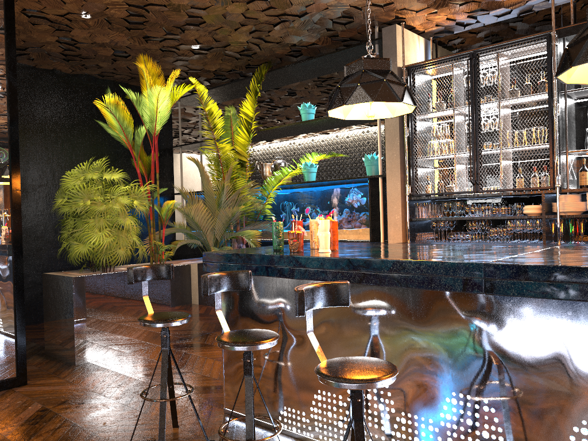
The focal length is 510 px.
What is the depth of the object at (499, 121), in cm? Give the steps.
Edge pixels: (499, 110), (499, 130)
True size ≈ 21.8 cm
Size in pixels = 130 − 110 = 20 px
Depth = focal length × true size / size in pixels = 510 × 21.8 / 20 = 555.9 cm
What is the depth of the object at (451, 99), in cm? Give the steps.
Edge pixels: (451, 87), (451, 108)
True size ≈ 23.7 cm
Size in pixels = 108 − 87 = 21 px
Depth = focal length × true size / size in pixels = 510 × 23.7 / 21 = 575.6 cm
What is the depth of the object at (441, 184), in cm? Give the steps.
Edge pixels: (439, 172), (439, 193)
True size ≈ 24.1 cm
Size in pixels = 193 − 172 = 21 px
Depth = focal length × true size / size in pixels = 510 × 24.1 / 21 = 585.3 cm
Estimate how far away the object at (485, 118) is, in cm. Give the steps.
Edge pixels: (484, 109), (487, 130)
True size ≈ 23.3 cm
Size in pixels = √((487 − 484)² + (130 − 109)²) = 21 px
Depth = focal length × true size / size in pixels = 510 × 23.3 / 21 = 565.9 cm
